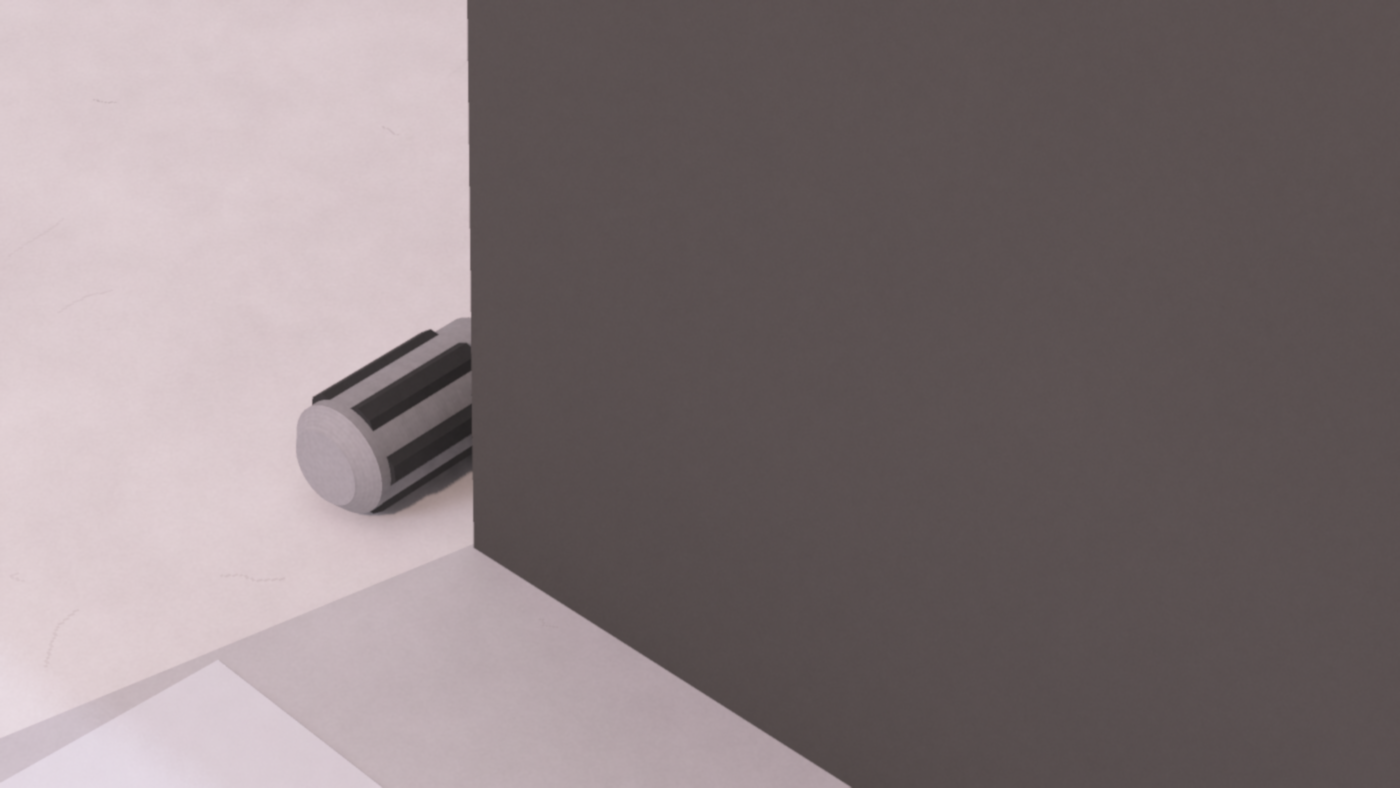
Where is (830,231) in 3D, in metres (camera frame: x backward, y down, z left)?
(-0.359, -0.021, -0.017)

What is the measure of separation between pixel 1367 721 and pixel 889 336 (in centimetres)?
7.7

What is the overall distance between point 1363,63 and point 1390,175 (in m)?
0.013

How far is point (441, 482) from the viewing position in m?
0.464

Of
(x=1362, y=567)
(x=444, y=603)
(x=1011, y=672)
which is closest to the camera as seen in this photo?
(x=1362, y=567)

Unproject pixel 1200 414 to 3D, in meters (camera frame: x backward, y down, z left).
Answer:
(-0.329, 0.002, -0.059)

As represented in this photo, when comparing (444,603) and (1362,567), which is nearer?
(1362,567)

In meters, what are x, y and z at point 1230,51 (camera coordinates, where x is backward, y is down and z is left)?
(-0.303, -0.037, -0.058)

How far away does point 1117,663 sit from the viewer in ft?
1.168

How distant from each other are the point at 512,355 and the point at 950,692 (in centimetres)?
8.6

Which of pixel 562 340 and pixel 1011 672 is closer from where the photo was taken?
pixel 1011 672

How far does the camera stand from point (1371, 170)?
29.7 cm

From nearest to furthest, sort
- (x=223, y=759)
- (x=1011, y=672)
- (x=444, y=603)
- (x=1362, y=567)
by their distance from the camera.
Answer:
1. (x=1362, y=567)
2. (x=1011, y=672)
3. (x=223, y=759)
4. (x=444, y=603)

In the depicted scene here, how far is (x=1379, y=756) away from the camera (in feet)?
1.089

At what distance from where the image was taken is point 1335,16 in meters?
0.292

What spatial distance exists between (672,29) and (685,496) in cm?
7.4

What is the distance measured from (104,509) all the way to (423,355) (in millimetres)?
57

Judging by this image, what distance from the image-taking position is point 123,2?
59.5 cm

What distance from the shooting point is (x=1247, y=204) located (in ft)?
1.019

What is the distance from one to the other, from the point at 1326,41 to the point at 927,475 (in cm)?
9.3

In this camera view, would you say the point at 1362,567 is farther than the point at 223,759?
No

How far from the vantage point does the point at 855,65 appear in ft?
1.126

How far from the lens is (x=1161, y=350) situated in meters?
0.328
